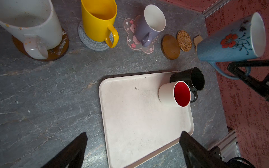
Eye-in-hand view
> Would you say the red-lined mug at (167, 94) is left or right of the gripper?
Easy: right.
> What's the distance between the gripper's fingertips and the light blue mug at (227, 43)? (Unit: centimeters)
My estimate: 25.8cm.
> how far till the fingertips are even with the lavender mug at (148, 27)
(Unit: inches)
10.9in in the pointing direction.
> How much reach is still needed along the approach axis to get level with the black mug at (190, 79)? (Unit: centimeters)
Around 23.6cm forward.
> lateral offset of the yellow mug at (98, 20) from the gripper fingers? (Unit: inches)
Probably 3.0in left.
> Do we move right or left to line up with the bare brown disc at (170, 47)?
For the bare brown disc at (170, 47), it's right.
